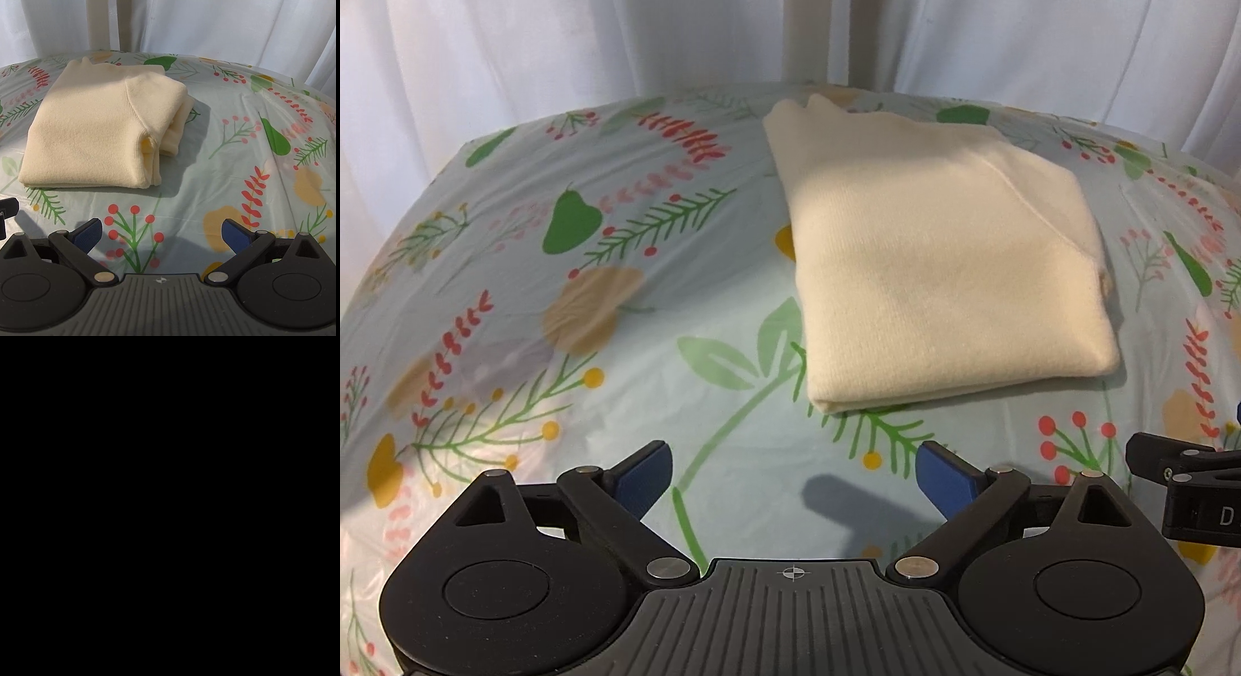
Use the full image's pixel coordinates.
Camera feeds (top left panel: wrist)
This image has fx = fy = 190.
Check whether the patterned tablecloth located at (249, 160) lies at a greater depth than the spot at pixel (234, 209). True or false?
True.
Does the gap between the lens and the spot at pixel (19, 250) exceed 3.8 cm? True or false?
True.
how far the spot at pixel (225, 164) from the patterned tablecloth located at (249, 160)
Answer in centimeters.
Close to 4.3 cm.
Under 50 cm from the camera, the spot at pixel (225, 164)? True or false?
True.
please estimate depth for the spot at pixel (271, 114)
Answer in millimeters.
Around 341 mm.
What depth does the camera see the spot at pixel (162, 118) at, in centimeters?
23.2 cm, roughly.
